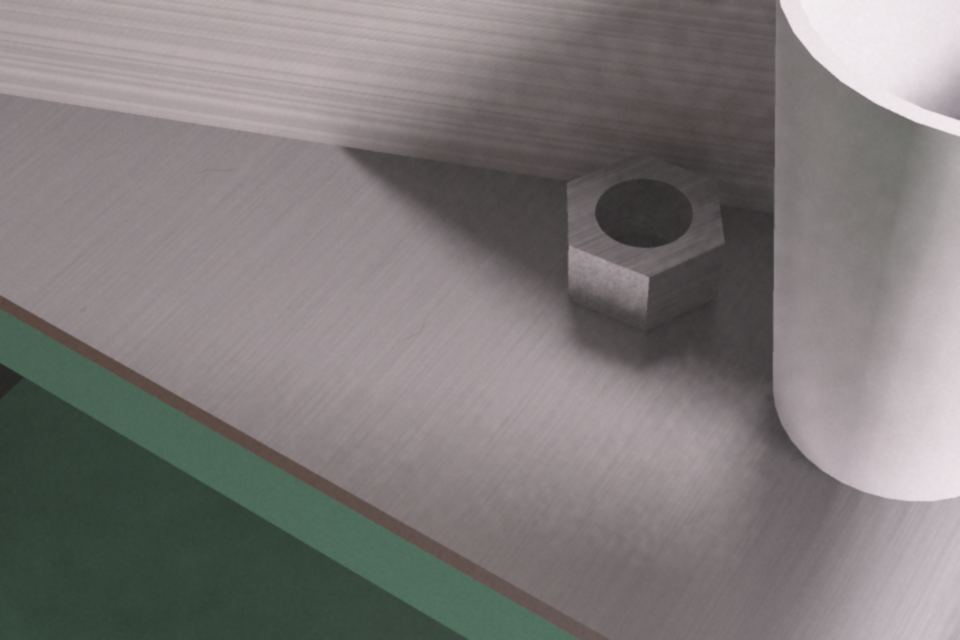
**How far does the point at (422, 267) lie from the point of view of this shot in inches? Digits only.**
12.6

**Using depth, how far is the point at (944, 143) from the point at (422, 267) in inches? Digits only.**
5.7

**Work out how far the point at (825, 349) is from the camera's viewpoint. Give it in inches. Digits only.**
9.9

**How much distance separates the camera from the point at (932, 327) in inches? Digits only.**
9.0

**What's the camera depth reading for the point at (957, 448) in inches? Digits only.**
10.2

